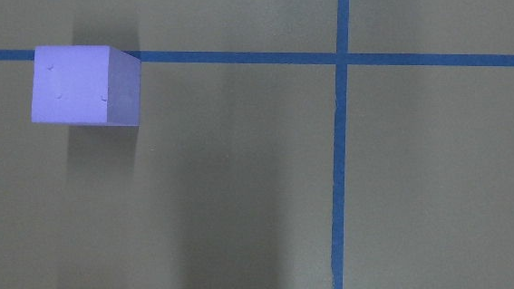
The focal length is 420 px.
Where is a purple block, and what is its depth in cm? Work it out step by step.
Pixel: (83, 85)
Edges: (85, 125), (87, 45)
Size in pixels = √((87 - 85)² + (125 - 45)²) = 80 px
Real size ≈ 6.2 cm
Depth = focal length · real size / size in pixels = 420 · 6.2 / 80 = 32.5 cm
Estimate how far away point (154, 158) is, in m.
0.375
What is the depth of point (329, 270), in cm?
35.7
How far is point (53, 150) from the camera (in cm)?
38.3
